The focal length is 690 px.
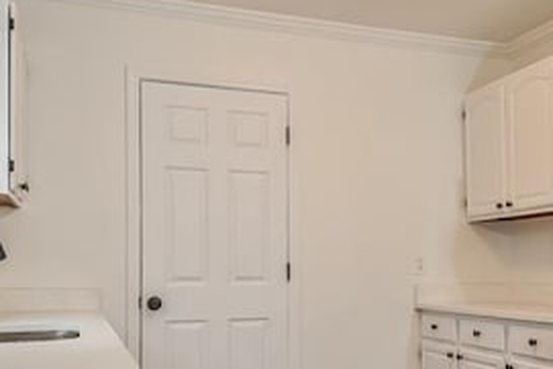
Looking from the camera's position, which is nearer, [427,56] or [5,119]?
[5,119]

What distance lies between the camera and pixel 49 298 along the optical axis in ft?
11.3

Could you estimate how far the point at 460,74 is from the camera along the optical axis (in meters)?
4.30

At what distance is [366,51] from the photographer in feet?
13.7

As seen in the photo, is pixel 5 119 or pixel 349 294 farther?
pixel 349 294

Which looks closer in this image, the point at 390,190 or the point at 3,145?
the point at 3,145

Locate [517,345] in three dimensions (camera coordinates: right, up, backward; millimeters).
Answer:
(1098, -729, -3000)

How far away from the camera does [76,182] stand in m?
3.62

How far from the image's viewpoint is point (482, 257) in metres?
4.16

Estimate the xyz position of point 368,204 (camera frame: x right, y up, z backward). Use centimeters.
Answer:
(54, -12, -405)

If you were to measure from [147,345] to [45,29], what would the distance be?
1.63 metres

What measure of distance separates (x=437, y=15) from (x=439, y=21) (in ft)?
0.33

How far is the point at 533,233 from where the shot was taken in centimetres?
397

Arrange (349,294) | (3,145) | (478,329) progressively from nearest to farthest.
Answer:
(3,145)
(478,329)
(349,294)

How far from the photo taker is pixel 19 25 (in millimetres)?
3573

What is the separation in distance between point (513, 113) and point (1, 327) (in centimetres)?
264

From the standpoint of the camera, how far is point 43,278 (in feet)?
11.4

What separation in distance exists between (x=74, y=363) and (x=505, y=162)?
284 cm

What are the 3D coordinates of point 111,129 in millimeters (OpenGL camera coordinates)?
(-816, 260, -3702)

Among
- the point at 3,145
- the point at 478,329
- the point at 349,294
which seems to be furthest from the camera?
the point at 349,294

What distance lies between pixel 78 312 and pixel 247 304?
0.88 m

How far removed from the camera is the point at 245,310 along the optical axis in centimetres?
376

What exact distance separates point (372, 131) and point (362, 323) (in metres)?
1.12
